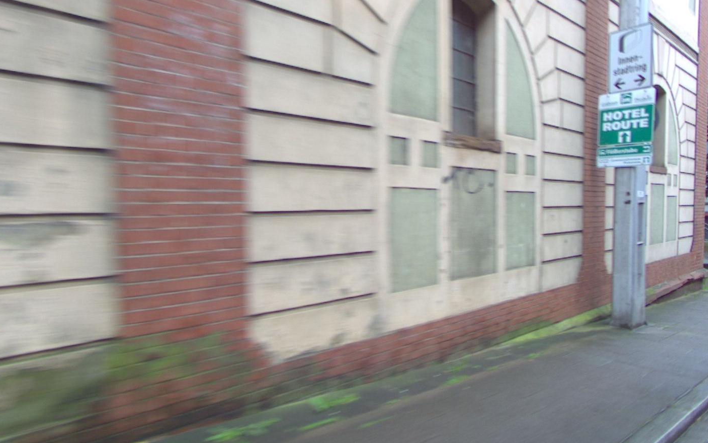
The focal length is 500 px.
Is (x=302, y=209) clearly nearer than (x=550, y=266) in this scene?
Yes

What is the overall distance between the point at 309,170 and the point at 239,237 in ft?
2.70

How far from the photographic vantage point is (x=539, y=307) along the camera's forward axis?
6.74 meters

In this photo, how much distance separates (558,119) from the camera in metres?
7.08

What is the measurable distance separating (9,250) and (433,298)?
3704mm

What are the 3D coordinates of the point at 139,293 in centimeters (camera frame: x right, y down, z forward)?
(-131, 42, 301)

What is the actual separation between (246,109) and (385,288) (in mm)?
2039

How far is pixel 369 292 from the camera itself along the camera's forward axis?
14.7 ft

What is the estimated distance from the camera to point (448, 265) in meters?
5.30

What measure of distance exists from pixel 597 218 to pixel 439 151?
4.22 meters

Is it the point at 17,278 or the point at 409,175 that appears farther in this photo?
the point at 409,175

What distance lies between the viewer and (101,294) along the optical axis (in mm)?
2872

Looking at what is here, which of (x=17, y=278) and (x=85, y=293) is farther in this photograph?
(x=85, y=293)

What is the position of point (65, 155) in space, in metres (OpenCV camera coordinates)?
(-1.60, -0.35, 2.76)

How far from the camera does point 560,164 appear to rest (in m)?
7.15

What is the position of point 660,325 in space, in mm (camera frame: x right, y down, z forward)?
(4623, 1508, 7706)

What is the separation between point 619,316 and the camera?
25.2 feet

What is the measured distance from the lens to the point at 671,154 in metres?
11.0

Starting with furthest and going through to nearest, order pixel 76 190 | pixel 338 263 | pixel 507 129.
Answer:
pixel 507 129 → pixel 338 263 → pixel 76 190

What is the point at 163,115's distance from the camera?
311 cm

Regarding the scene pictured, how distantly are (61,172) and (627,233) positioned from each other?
294 inches

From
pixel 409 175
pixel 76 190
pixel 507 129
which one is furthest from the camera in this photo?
pixel 507 129

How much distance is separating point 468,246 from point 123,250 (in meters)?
3.75
